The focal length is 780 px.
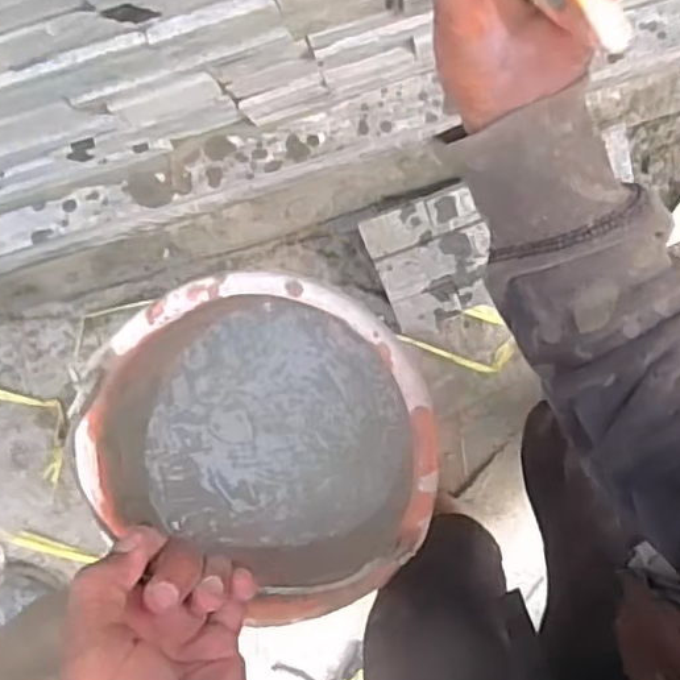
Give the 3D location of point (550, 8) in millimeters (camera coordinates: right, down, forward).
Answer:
(79, -122, 286)

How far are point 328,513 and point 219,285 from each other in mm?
201

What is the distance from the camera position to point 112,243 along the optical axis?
3.777ft

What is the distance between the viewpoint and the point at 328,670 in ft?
4.19

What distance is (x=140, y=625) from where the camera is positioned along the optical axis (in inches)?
13.59

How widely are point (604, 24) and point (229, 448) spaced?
416 mm

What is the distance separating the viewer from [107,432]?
21.82 inches

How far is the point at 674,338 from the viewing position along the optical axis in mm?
325

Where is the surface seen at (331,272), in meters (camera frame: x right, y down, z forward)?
(-0.006, -0.102, 1.210)

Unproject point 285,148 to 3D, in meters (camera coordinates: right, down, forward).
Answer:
(-0.058, -0.224, 0.942)

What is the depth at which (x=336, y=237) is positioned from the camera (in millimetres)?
1185

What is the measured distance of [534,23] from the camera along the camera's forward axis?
0.972 ft

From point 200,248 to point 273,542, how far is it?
65.6 cm

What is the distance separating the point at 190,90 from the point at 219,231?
38.8cm

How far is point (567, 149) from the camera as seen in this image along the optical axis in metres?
0.32

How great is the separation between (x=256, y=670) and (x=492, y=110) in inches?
45.65

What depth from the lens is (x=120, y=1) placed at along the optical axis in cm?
54.0
